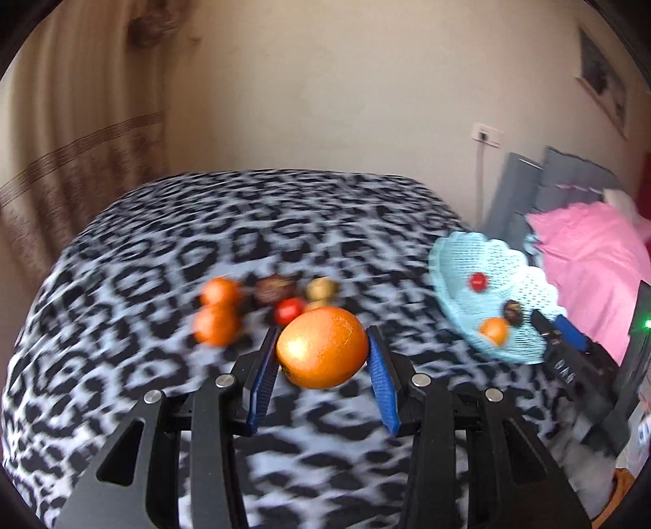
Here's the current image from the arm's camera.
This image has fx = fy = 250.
Q1. Tap the dark wrinkled fruit at (512,311) on its side farthest from the red tomato at (292,307). Does it scoot left or right as the camera sees it?
A1. left

Q2. Cutting the photo along a vertical line between the orange at (322,348) and the dark wrinkled fruit at (512,311), which half, left or right, would the orange at (322,348) end up in?
A2. left

Q3. If you stood where the camera is, facing the same way, which way, right or left, would you turn your head to look straight at the leopard-print cover at (154,248)?
A3. left

Q4. Relative to the dark wrinkled fruit at (512,311), does the orange at (322,348) belong to the background or the foreground of the shot?
A4. the foreground

Q5. If a cord tied at the lens exactly reached the red tomato at (292,307), would it be too short for the orange at (322,348)?
A5. no

